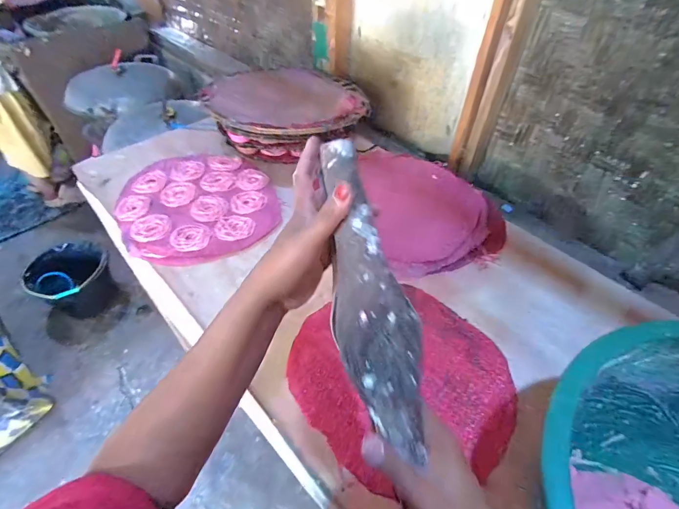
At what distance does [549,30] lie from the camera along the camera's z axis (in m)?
0.731

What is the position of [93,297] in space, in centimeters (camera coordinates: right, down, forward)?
(-119.6, 20.7, 170.2)

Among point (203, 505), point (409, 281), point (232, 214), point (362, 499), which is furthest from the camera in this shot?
point (203, 505)

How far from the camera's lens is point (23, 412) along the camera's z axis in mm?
1143

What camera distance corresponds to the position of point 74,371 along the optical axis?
1435mm

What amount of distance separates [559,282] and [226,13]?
1.673m

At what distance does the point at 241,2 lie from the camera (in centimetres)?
142.8

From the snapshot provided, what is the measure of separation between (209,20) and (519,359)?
6.397 feet

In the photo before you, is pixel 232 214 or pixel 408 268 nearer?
pixel 408 268

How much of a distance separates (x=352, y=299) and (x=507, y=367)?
43.1 cm

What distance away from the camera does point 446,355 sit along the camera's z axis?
0.578 m

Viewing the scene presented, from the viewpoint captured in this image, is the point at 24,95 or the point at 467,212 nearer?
the point at 467,212

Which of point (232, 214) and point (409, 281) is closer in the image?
point (409, 281)

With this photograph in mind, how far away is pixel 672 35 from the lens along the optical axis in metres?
0.601

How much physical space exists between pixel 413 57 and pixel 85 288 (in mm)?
1713

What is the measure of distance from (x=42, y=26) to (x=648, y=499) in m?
2.576

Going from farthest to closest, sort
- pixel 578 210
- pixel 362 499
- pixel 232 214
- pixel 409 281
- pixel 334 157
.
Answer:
pixel 578 210, pixel 232 214, pixel 409 281, pixel 362 499, pixel 334 157

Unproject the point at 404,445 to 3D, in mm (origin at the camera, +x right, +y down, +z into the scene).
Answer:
(49, 144, 264)

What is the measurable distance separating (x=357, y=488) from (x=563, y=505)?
25.4 centimetres

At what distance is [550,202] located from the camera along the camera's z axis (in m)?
0.901

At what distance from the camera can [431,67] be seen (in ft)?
3.024

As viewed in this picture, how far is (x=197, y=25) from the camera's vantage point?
1.777 meters

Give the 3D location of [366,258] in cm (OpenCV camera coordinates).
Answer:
(2.0, 0.3, 26.1)
